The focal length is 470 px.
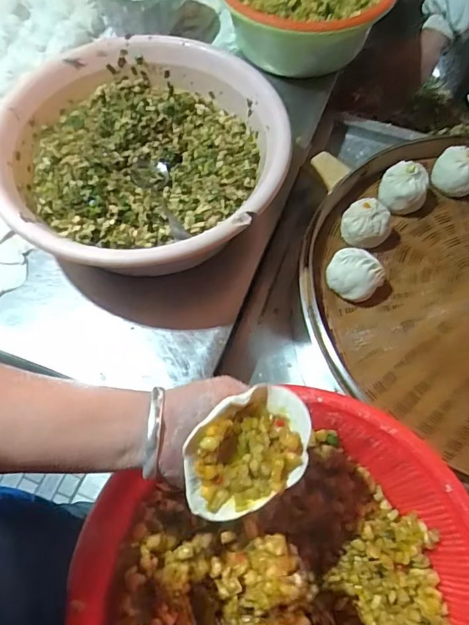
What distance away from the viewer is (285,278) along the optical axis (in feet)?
2.224

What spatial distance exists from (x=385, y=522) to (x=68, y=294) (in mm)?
441

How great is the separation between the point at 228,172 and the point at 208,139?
0.250 ft

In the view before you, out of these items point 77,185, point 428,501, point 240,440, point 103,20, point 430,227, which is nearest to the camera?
point 240,440

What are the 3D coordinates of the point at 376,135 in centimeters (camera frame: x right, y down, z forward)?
(24.4, -30.5, 81.1)

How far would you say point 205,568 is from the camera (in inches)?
15.69

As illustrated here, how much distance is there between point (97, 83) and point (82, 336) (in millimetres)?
343

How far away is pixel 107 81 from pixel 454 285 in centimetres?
53.1

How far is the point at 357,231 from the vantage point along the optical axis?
60.3cm

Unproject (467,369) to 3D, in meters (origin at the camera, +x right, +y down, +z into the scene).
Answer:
(0.273, 0.066, 0.553)

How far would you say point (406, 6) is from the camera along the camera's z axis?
97.8cm

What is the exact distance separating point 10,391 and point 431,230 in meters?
0.563

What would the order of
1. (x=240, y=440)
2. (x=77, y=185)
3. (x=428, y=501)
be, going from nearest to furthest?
1. (x=240, y=440)
2. (x=428, y=501)
3. (x=77, y=185)

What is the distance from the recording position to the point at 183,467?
32.7 cm

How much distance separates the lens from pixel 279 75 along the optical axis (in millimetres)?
772

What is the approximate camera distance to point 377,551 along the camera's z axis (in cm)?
42.1

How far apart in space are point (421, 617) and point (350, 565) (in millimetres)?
67

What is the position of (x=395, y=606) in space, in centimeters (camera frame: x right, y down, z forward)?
(13.9, 25.3, 40.7)

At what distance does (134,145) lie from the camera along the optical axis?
638 millimetres

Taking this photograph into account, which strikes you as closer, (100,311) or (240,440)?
(240,440)

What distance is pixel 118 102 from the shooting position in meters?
0.641

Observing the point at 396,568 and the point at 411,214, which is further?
the point at 411,214
